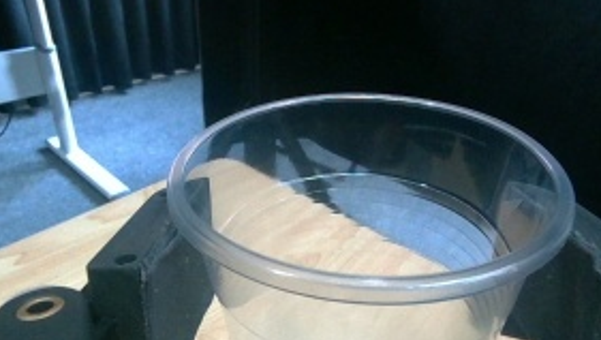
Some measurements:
distance camera point (110, 110)
Round it. Tell me briefly.
Roughly 2.1m from the viewpoint.
Which is farther out, point (285, 93) or point (578, 71)? Tell me briefly.
Point (285, 93).
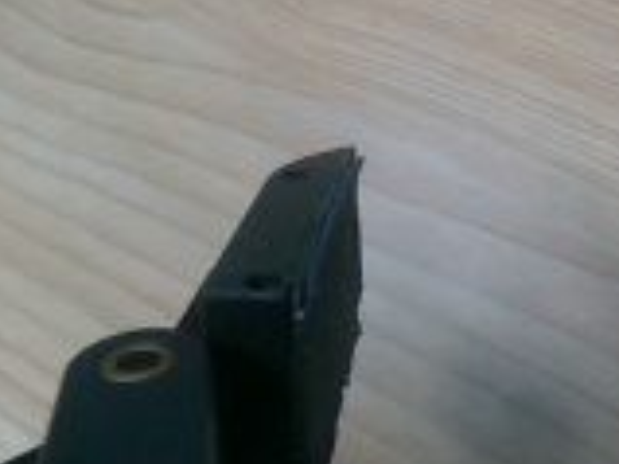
Which is farther out, point (375, 368) or point (36, 220)? Tell me briefly.
Point (36, 220).
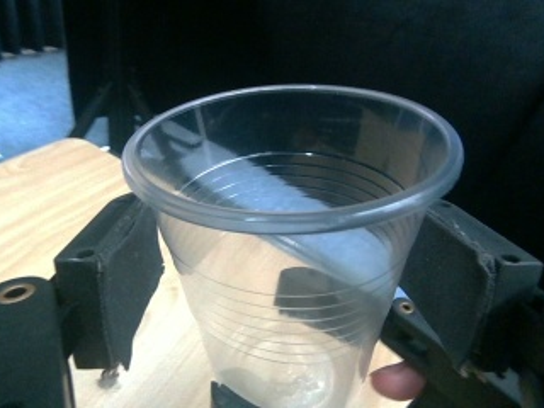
Which is farther out, the cup seen at (291, 247) or point (308, 60)? Tell me briefly.
Point (308, 60).
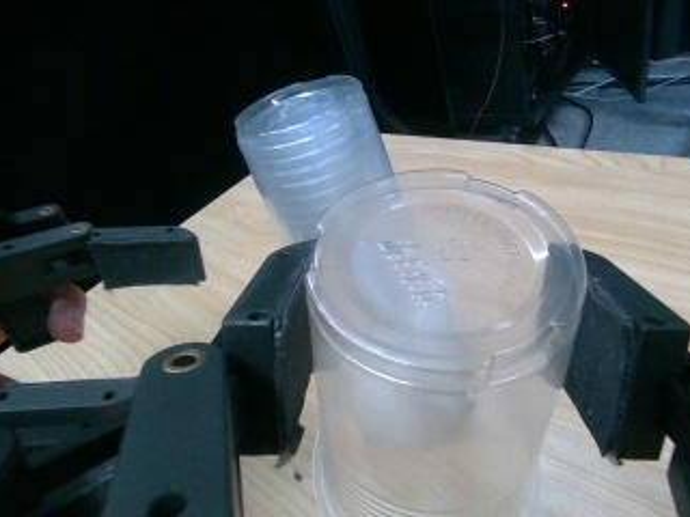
Which is farther out, point (5, 188) or point (162, 166)? Tell me briefly.
Point (162, 166).
